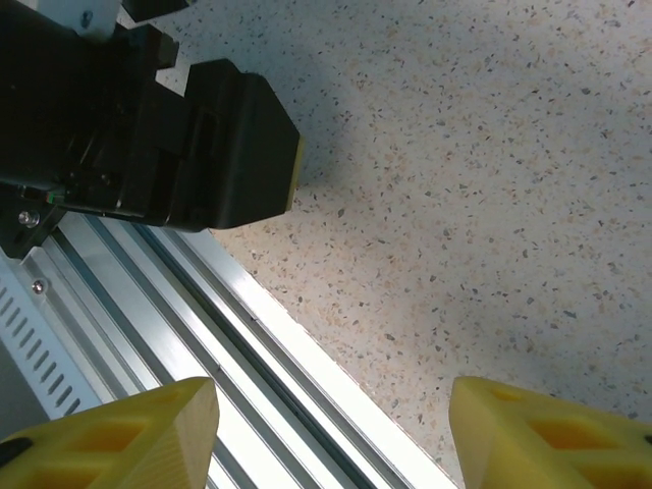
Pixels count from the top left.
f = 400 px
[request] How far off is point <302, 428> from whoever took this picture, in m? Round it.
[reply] The depth is 0.22 m.
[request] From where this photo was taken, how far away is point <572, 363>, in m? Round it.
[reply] Approximately 0.18 m.
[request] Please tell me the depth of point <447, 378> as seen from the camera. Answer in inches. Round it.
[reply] About 8 in from the camera.
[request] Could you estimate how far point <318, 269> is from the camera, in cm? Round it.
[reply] Close to 22 cm.
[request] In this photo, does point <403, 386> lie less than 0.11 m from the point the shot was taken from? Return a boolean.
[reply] False
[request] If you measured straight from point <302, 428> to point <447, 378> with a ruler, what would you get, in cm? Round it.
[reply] roughly 8 cm
